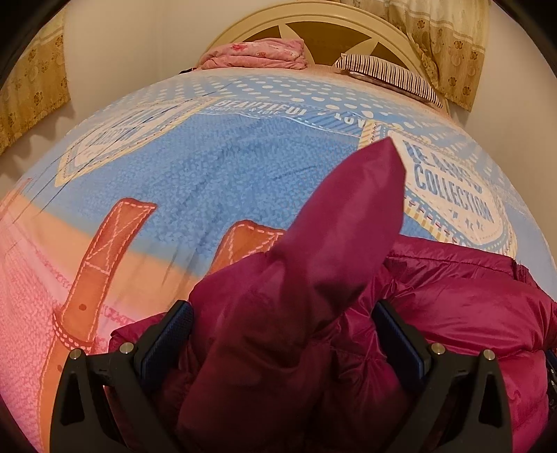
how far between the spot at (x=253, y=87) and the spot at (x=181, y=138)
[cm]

Roughly 32.5 cm in a straight line.

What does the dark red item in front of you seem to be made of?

Soft fabric

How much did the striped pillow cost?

I can't tell the striped pillow's price from a photo.

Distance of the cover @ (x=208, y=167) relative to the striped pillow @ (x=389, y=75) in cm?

Approximately 119.7 cm.

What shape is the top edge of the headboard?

A curved arch

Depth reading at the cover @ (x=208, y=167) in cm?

I'd say 19.0 cm.

